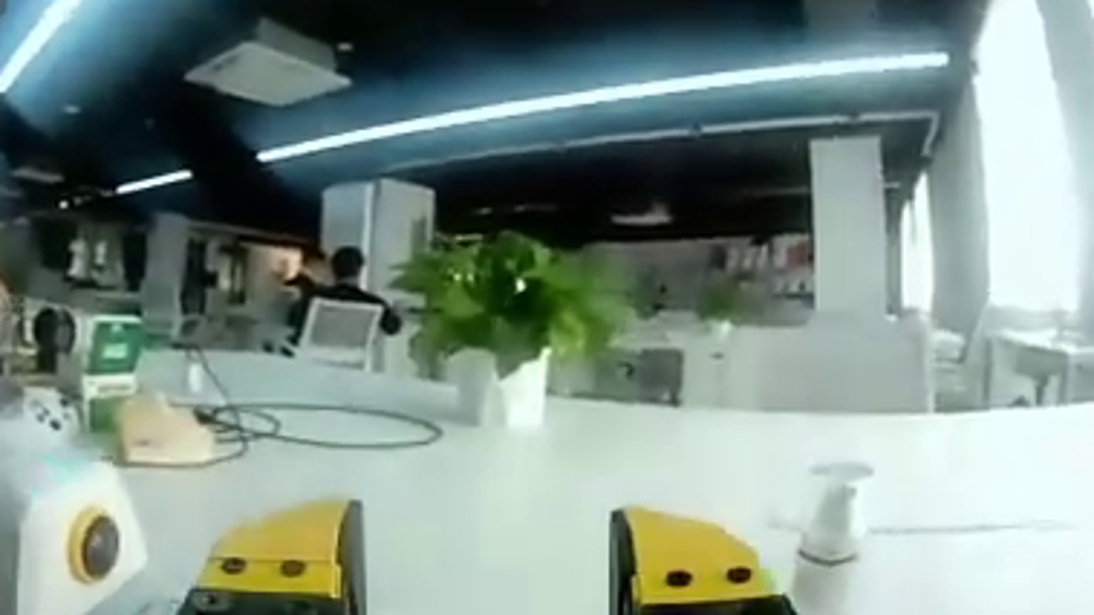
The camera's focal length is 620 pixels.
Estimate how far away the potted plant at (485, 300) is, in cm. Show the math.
True size: about 26.2 cm
Edges: (425, 249), (550, 356)
Size in pixels = sqrt((550 - 425)^2 + (356 - 249)^2) = 165 px
Depth = focal length * true size / size in pixels = 620 * 26.2 / 165 = 98.4 cm
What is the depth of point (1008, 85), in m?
2.53
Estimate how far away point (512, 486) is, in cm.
62.9
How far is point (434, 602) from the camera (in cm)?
34.7
